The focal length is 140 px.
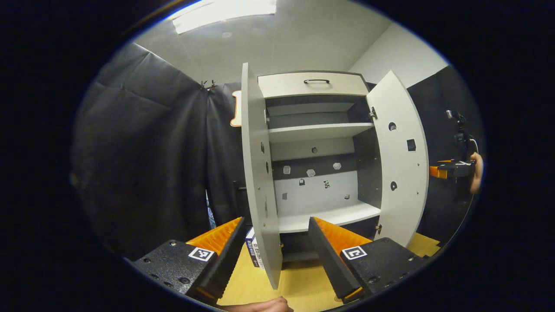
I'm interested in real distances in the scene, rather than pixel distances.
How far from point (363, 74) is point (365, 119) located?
6.465 ft

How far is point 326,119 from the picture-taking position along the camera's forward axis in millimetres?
738

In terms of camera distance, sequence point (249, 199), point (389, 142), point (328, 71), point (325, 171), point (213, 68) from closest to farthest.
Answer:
point (249, 199), point (389, 142), point (328, 71), point (325, 171), point (213, 68)

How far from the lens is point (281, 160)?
0.758 meters

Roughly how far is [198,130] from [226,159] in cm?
27.6

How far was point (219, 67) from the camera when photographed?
5.163 feet

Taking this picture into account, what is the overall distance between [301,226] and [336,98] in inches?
25.23

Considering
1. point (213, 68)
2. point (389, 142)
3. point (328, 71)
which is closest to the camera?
point (389, 142)

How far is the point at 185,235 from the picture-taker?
1.505 ft

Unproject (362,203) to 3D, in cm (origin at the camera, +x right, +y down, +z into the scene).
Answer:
(47.5, 28.1, 62.6)

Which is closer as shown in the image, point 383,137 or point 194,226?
point 383,137

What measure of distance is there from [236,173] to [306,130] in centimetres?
52.7

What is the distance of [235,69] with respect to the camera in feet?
5.629

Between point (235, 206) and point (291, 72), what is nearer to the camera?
point (291, 72)

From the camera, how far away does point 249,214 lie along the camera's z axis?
0.832 m

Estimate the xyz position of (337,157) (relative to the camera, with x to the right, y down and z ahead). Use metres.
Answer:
(0.348, -0.011, 0.731)

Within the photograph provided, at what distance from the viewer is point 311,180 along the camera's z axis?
72.9cm

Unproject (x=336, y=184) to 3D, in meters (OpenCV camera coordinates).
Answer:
(0.335, 0.166, 0.713)

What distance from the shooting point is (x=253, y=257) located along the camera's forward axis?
49.3 centimetres

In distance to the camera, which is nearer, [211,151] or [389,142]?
[389,142]

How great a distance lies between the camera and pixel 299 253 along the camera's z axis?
1.684 ft

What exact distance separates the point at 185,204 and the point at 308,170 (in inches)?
26.69

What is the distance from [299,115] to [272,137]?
0.268 m
